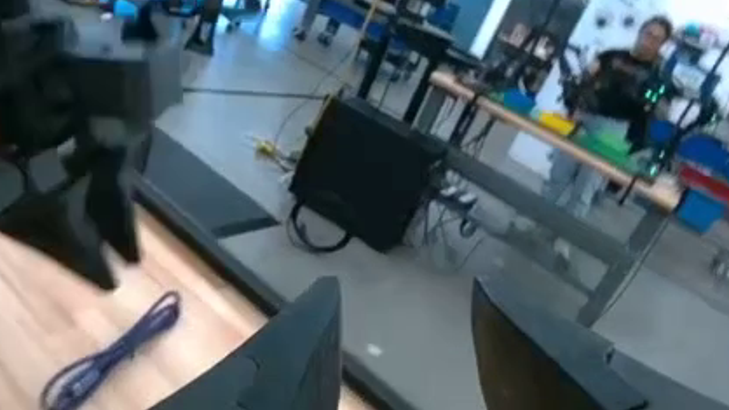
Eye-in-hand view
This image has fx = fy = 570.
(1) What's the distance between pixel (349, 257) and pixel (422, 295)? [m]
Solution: 0.372 m
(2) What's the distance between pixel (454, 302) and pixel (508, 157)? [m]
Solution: 1.360 m
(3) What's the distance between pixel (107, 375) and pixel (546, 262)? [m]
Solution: 3.211 m
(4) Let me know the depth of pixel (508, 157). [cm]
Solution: 364.2 cm
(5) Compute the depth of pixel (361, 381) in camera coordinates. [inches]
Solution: 20.1 in
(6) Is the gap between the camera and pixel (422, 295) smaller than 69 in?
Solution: No
